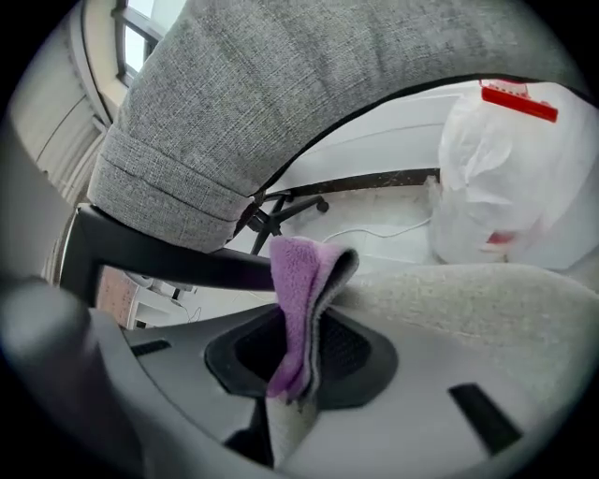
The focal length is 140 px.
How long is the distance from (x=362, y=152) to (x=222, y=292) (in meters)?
1.578

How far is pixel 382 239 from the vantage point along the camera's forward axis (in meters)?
0.573

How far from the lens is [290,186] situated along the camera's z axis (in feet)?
3.445

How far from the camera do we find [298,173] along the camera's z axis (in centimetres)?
90.1

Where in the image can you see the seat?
(468, 299)

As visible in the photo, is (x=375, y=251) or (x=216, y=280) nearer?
(x=216, y=280)

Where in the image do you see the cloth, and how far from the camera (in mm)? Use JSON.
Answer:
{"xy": [301, 299], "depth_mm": 90}

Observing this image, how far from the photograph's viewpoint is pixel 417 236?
1.575 feet

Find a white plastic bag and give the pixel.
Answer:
(505, 187)

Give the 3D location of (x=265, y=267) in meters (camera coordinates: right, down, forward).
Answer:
(-0.039, 0.034, 0.149)

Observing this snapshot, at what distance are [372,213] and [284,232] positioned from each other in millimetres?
592

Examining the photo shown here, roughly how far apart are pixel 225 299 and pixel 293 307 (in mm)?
1377

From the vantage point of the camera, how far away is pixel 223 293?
1218mm

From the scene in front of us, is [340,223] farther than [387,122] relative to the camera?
Yes

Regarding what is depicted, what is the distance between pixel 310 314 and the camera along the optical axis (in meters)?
0.090

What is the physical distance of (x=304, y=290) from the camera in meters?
0.090

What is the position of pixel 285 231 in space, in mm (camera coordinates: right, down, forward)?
(-110, -28, 991)

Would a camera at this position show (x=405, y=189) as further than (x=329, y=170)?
No

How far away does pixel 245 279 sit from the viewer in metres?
0.132

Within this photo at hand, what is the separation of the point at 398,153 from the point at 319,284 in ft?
2.311
